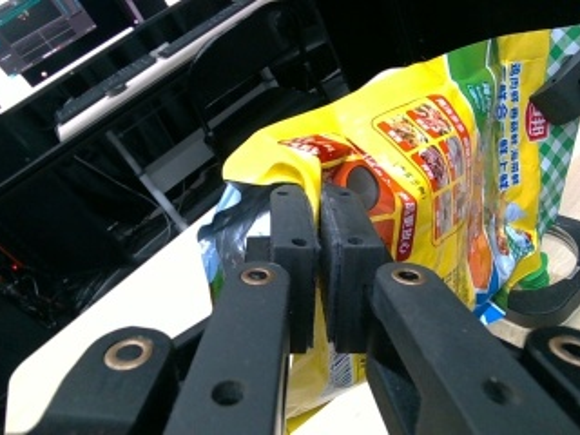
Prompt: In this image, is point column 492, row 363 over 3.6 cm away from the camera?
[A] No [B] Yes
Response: B

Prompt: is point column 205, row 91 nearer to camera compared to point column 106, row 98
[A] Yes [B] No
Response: A

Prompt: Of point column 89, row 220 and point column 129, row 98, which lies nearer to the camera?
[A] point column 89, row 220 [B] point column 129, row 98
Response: B

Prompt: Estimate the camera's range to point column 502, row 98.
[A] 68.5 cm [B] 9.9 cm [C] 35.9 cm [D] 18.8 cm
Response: D

